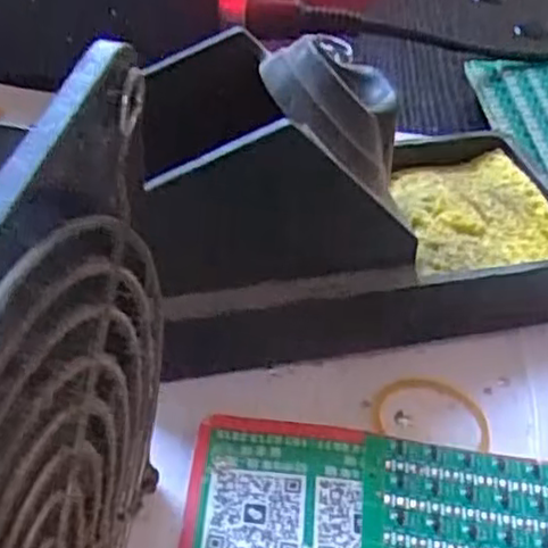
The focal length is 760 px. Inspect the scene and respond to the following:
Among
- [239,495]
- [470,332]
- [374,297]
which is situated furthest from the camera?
[470,332]

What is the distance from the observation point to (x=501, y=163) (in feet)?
0.90

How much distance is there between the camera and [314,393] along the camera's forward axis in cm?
22.1

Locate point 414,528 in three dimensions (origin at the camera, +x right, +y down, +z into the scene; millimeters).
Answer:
(33, 61, 184)

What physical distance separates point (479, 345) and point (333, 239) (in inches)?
2.50

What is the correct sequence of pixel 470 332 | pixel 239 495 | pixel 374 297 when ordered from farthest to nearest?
pixel 470 332
pixel 374 297
pixel 239 495

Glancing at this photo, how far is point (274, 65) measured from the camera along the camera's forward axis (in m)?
0.20

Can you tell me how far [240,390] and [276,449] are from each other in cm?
2.5

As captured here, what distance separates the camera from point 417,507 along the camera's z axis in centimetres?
18.8

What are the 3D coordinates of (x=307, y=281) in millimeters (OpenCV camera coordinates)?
(9, 2, 214)

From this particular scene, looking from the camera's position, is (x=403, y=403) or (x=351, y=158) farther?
(x=403, y=403)

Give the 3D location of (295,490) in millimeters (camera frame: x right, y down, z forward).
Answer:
(5, 54, 190)

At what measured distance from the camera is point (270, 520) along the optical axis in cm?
18.4

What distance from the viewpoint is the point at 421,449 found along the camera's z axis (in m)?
0.20

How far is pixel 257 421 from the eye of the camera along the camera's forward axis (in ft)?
0.68

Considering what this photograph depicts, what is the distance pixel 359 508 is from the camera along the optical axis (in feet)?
0.61

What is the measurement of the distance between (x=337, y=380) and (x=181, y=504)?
62 millimetres

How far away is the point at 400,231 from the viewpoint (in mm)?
214

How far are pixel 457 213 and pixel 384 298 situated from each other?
49 millimetres

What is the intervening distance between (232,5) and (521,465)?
0.679 ft

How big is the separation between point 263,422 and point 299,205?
59 mm

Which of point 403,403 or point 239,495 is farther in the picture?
point 403,403
